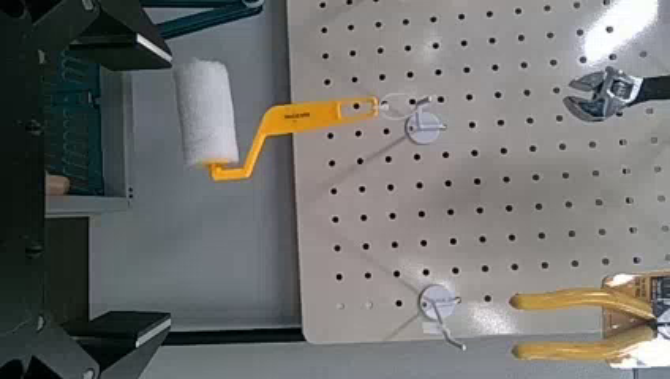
How much distance lies between the surface at (x=599, y=294) and the surface at (x=419, y=95), point to point? I need it in centimeters.
22.9
How much distance lies between the surface at (x=335, y=311) and the surface at (x=594, y=160), point to point? I need it in centimeters.
29.8
How much distance lies between the surface at (x=517, y=93) and the surface at (x=621, y=360), point to point? I need it in centimeters.
24.6
Please report the distance between the lens and the surface at (x=517, y=93). I need it in centimeters.
34.5
Where along the depth axis is the surface at (x=594, y=160), counting from the camera? I need it in centimeters.
33.5
